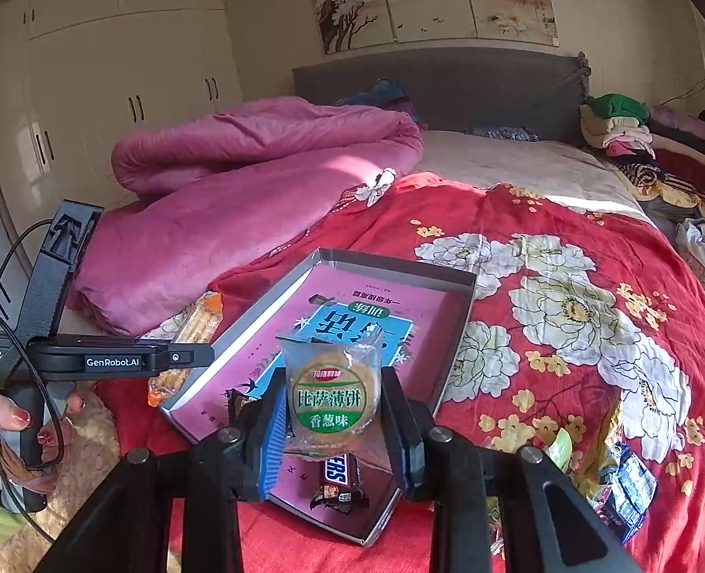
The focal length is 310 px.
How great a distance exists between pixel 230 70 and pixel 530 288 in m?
3.10

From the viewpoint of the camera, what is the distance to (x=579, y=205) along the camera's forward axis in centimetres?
59.3

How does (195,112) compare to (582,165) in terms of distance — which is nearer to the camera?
(582,165)

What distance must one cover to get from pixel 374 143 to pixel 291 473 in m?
0.92

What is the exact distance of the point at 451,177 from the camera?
0.82 meters

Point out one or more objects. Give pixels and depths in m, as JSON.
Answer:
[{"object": "red floral bedspread", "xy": [565, 227], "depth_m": 0.477}, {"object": "round biscuit packet", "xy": [330, 397], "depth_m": 0.099}]

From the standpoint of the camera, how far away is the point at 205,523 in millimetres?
44

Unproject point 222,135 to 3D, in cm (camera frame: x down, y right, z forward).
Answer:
(-40.5, -33.7, 69.4)

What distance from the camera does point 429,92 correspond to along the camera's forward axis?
1709mm

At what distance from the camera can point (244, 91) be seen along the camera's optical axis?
2.41 meters

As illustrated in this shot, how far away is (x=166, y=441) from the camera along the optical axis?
229mm

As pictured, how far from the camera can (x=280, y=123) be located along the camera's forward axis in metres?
0.76

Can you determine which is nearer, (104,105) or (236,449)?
(236,449)

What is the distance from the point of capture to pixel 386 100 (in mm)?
1755

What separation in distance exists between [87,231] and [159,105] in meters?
2.52

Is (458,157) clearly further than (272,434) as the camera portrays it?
Yes

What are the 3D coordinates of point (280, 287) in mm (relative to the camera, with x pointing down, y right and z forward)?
(1, -91, 379)

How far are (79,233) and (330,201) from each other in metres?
0.51
